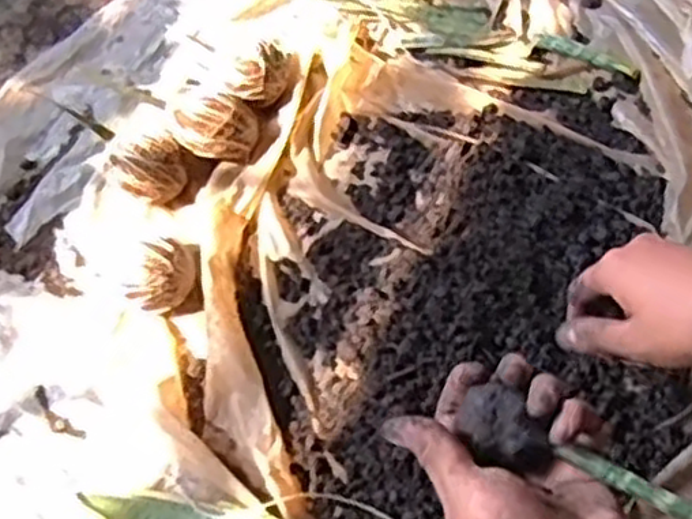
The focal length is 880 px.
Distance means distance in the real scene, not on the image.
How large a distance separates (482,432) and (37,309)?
47.0 centimetres

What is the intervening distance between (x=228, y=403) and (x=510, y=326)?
21.7 centimetres

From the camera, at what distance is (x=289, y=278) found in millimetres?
735

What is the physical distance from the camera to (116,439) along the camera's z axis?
73.3cm

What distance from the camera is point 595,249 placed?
2.164ft

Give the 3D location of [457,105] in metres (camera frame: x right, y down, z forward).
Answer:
(0.095, -0.132, 0.749)

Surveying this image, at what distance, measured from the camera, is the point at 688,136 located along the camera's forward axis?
26.66 inches

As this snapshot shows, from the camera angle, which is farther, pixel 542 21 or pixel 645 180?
pixel 542 21

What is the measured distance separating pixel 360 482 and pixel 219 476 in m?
0.101

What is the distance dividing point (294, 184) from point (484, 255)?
184 millimetres

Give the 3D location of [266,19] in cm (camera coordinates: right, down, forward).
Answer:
(-7.4, -22.7, 83.9)

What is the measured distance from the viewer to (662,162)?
0.677m

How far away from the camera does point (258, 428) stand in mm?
682

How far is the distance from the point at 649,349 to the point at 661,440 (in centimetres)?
13.2

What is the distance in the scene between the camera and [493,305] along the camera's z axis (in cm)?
65.8

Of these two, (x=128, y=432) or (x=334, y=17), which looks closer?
(x=128, y=432)

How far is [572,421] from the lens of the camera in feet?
1.434

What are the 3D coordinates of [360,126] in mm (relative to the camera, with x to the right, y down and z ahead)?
(13, -117, 775)

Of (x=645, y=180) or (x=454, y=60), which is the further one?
(x=454, y=60)

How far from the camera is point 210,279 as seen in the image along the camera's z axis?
720 millimetres

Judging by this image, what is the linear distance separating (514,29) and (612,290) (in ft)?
1.085
